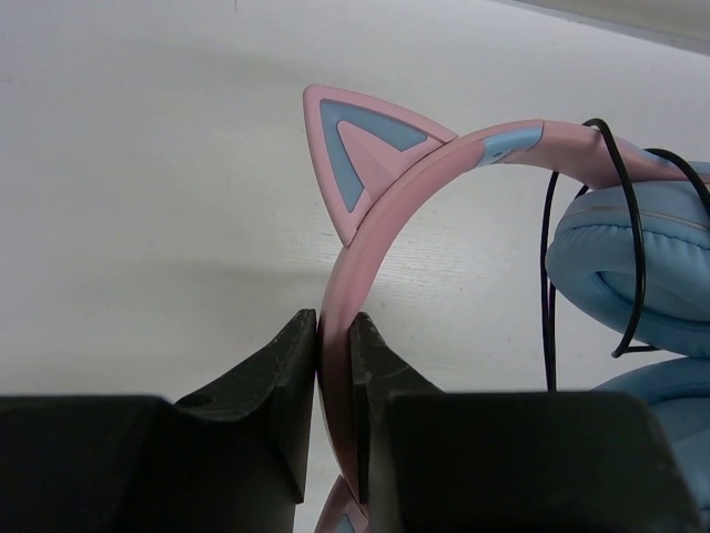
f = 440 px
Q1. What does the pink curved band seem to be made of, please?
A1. Plastic

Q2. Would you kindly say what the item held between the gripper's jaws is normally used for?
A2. Listening to audio

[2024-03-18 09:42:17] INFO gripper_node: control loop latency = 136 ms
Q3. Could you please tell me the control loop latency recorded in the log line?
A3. The control loop latency recorded is 136 ms.

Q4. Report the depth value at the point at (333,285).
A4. 13.1cm

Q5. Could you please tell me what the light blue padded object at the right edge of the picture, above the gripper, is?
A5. A headphone ear cushion

